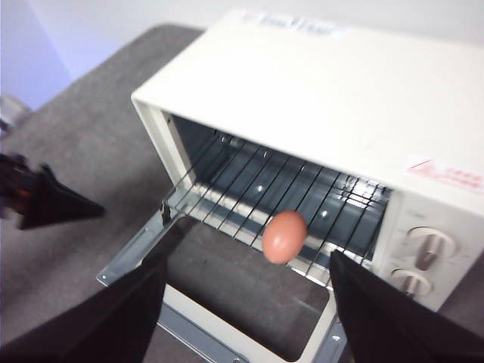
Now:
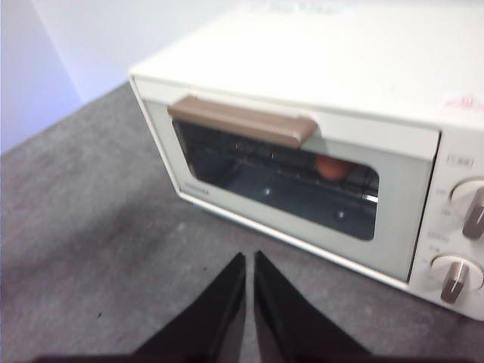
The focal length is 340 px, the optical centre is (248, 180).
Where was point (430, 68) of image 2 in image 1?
[401, 122]
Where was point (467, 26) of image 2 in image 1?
[440, 69]
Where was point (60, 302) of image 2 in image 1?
[81, 292]
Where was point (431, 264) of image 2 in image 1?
[392, 273]
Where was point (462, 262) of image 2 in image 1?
[415, 276]
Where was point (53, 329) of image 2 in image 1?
hidden
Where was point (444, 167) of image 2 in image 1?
[403, 216]
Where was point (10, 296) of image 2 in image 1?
[33, 286]
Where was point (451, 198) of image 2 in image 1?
[408, 236]
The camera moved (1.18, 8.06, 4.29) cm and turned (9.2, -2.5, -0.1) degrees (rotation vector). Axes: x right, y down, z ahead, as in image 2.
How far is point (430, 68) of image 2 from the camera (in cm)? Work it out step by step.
Match in image 1: (401, 122)
Lens distortion: small
Without the rotation = (401, 122) rotated by (-9.2, 2.5, 0.1) degrees = (417, 177)
Parallax in y = 177 - 68 = 109 px
Pixels from centre = 177 - 180 = -3 px
Depth = (focal length * move down - pixels from centre * move ahead) / parallax = (340 * 8.06 - (-3) * 4.29) / 109 = (2740.4 - (-12.87)) / 109 = 2753.27 / 109 = 25.3 cm
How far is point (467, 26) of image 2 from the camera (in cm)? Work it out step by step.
Match in image 1: (440, 69)
Lens distortion: small
Without the rotation = (440, 69) rotated by (-9.2, 2.5, 0.1) degrees = (452, 125)
Parallax in y = 125 - 26 = 99 px
Pixels from centre = 125 - 180 = -55 px
Depth = (focal length * move down - pixels from centre * move ahead) / parallax = (340 * 8.06 - (-55) * 4.29) / 99 = (2740.4 - (-235.95)) / 99 = 2976.35 / 99 = 30.1 cm
